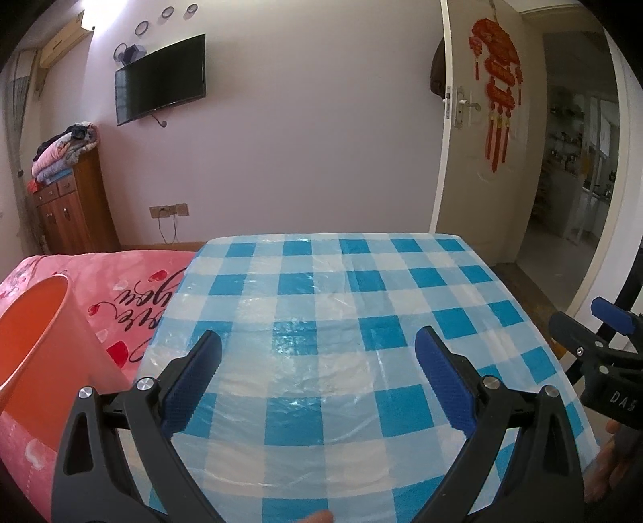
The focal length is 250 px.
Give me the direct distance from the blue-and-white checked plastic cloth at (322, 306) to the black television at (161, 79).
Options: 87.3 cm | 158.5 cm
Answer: 158.5 cm
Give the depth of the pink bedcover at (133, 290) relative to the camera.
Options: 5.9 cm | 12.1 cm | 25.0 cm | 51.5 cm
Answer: 51.5 cm
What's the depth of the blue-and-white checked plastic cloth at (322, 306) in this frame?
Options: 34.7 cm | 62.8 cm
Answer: 34.7 cm
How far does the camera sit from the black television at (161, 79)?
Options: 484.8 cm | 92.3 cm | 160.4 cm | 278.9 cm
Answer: 92.3 cm
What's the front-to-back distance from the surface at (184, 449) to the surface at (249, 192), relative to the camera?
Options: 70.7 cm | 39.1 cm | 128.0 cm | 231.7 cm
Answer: 128.0 cm
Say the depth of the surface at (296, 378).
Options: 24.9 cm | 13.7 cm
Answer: 24.9 cm
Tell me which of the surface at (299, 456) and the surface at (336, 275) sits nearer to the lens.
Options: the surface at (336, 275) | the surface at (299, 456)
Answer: the surface at (299, 456)
